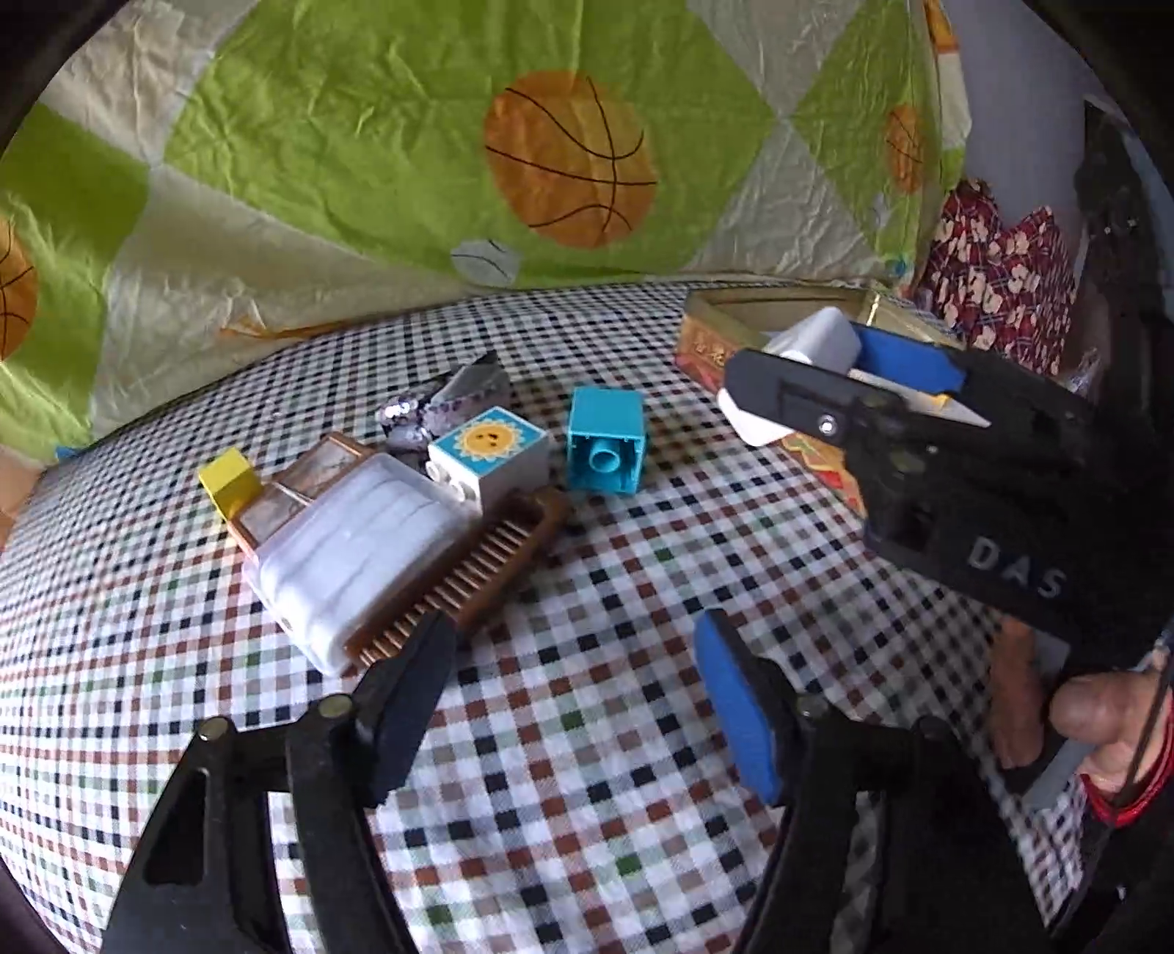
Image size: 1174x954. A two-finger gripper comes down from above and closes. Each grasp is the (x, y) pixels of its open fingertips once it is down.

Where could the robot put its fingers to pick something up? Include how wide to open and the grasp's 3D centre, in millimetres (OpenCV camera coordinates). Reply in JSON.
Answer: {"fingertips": [[547, 447], [660, 456]], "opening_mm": 53, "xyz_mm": [15, -24, 208]}

